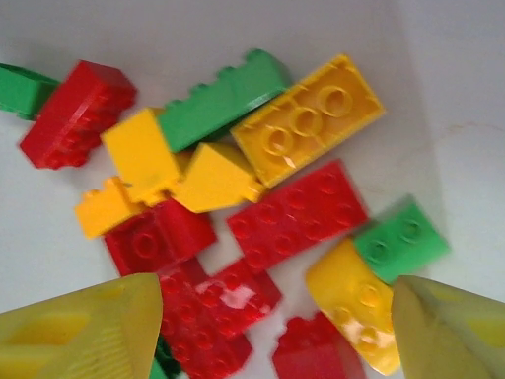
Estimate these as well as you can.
In which horizontal direction must the yellow neighbour be translated to be centred in the frame? left
In the photo, compared with the long orange-yellow brick at pixel column 305, row 119, is the small green brick at pixel column 400, row 239 down or up? down
Would you say the gripper sits to the left of the long orange-yellow brick at pixel column 305, row 119? Yep.
Imagine sliding the yellow neighbour at pixel column 358, row 303 to where the small green brick at pixel column 400, row 239 is: how far left/right, up/down and forward/back does it go, by the camera's axes? In centimeters, please. A rough figure will do. right: 1; up: 3; back: 2
